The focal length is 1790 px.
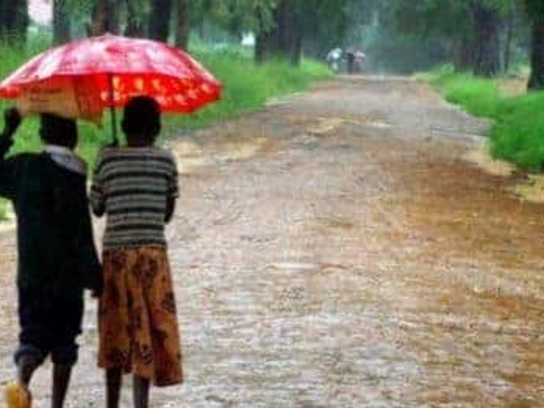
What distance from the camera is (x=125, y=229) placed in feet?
28.1

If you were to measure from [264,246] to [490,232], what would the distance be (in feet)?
10.1

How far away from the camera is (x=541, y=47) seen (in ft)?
150

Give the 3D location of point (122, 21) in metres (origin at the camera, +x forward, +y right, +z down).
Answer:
(55.51, -4.61, -5.64)

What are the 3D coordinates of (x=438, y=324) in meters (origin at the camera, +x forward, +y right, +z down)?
(12.24, 1.14, 0.83)

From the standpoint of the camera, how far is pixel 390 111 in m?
43.7

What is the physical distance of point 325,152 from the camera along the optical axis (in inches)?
1123

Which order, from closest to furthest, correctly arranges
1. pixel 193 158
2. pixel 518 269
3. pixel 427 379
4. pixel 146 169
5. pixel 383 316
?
1. pixel 146 169
2. pixel 427 379
3. pixel 383 316
4. pixel 518 269
5. pixel 193 158

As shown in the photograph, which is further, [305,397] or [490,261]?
[490,261]

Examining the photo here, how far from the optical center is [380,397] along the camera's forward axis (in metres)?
9.79

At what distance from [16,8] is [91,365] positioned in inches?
1137

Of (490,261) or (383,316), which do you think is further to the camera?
(490,261)

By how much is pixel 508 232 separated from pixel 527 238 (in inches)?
18.2

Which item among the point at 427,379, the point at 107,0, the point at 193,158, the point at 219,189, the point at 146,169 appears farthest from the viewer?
the point at 107,0

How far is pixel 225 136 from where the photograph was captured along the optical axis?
3237 centimetres

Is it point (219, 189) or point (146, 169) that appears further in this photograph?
point (219, 189)

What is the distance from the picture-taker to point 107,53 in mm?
8552

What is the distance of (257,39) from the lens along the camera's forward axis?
2581 inches

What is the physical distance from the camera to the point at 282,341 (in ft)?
37.2

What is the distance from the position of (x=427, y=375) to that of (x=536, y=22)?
3577cm

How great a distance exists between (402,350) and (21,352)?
3.21 meters

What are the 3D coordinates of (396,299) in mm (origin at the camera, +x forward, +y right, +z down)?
(13185, 919, 705)

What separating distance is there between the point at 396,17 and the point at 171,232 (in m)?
62.7
